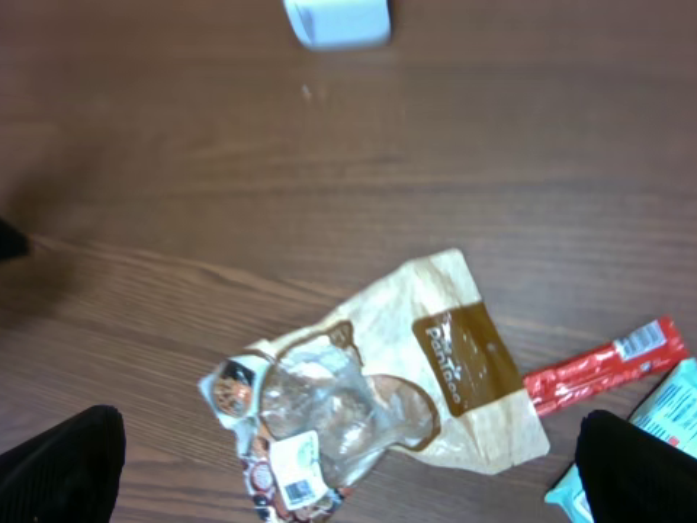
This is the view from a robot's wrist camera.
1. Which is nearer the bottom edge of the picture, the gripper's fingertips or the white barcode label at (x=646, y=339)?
the gripper's fingertips
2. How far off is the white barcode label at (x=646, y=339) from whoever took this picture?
322 mm
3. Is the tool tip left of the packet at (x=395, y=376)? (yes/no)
yes
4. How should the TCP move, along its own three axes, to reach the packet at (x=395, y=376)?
right 28 mm, down 143 mm, forward 197 mm
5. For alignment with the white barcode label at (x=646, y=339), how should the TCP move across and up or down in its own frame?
right 200 mm, down 112 mm
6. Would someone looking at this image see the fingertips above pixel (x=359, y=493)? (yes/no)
yes
